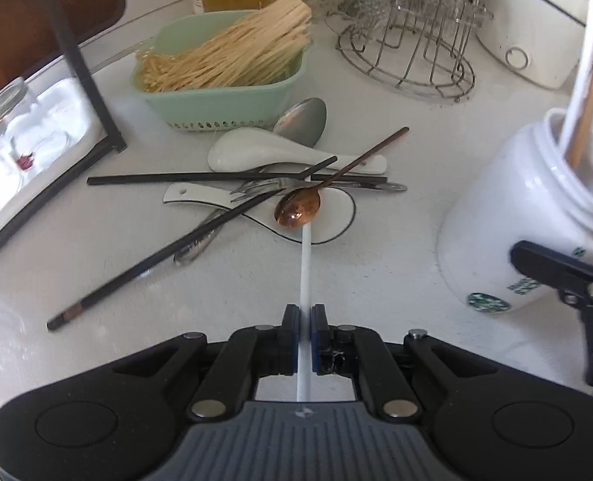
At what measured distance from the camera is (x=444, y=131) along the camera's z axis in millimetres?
272

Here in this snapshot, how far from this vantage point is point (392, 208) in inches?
9.13

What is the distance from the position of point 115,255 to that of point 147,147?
0.101 m

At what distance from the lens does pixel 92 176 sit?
0.238 meters

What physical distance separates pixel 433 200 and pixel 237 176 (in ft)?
0.495

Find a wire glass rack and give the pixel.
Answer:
[410,60]

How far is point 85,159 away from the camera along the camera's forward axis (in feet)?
0.756

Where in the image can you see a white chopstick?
(306, 259)

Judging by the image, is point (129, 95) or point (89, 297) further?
point (129, 95)

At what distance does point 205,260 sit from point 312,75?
0.703 ft

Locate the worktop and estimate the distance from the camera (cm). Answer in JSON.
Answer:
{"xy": [393, 259], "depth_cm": 21.4}

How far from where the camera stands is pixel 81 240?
21.3cm

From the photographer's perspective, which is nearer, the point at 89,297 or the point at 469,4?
the point at 89,297

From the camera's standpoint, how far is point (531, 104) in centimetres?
31.2

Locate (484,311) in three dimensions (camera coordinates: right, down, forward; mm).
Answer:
(129, 50, 194)

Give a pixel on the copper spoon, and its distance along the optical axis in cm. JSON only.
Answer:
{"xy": [298, 210], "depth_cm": 20.7}

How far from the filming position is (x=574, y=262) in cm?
10.2

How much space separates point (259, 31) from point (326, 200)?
14.1 cm

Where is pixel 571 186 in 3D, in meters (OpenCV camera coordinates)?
(0.116, -0.022, 0.099)

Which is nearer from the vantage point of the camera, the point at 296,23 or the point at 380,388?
the point at 380,388

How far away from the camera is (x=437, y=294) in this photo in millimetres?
204
